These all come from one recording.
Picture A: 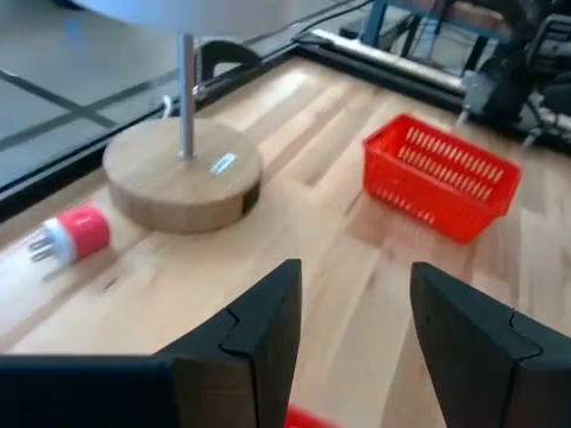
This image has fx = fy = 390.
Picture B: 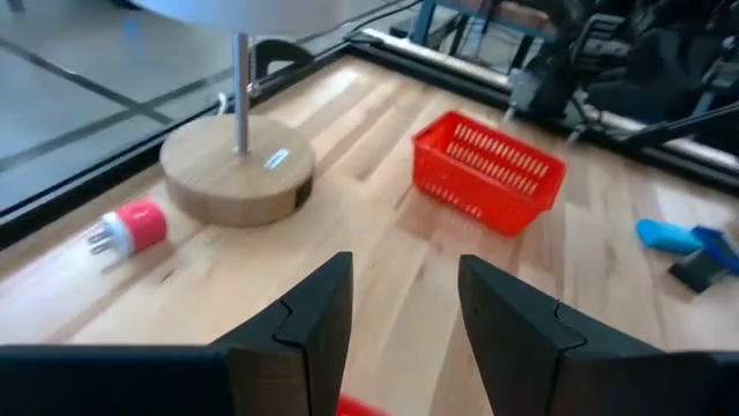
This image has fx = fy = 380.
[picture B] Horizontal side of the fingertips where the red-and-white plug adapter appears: left
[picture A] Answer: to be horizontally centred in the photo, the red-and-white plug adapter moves right.
